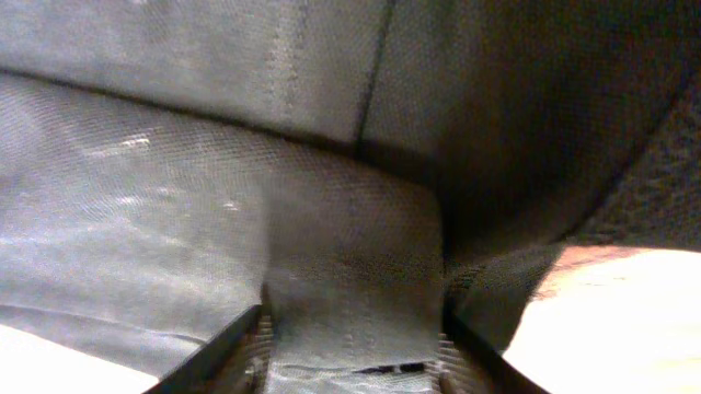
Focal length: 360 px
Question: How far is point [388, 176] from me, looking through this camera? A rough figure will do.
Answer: 7 cm

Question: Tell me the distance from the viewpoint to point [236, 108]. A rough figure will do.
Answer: 8 cm

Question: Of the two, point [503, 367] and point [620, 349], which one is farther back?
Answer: Point [620, 349]

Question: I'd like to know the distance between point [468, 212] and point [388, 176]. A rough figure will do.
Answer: 2 cm

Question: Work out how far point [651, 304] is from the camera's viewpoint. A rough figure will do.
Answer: 8 cm

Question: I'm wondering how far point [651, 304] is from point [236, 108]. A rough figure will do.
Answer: 10 cm

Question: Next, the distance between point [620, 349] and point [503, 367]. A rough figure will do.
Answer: 5 cm

